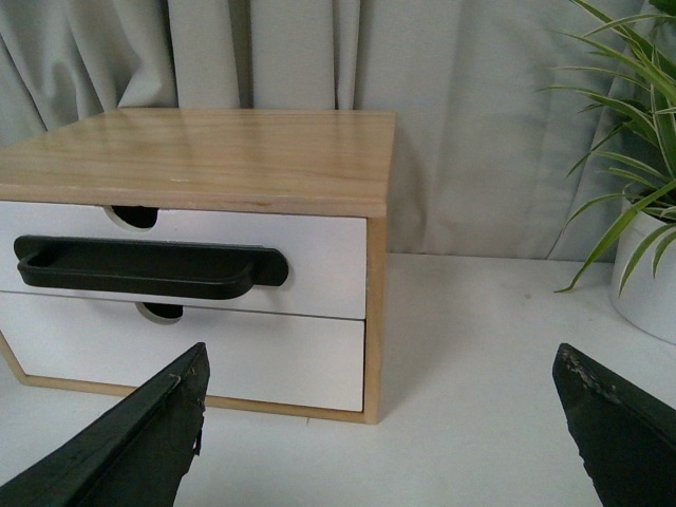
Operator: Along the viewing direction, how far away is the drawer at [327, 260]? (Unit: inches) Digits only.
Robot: 10.9
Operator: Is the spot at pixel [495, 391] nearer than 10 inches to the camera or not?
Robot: nope
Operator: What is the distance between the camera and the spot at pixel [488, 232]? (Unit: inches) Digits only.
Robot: 22.9
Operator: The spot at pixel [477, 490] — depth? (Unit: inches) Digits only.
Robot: 12.3
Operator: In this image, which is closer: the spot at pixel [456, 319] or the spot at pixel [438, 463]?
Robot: spot at pixel [438, 463]
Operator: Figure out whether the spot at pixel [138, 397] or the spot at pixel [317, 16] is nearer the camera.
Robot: spot at pixel [138, 397]
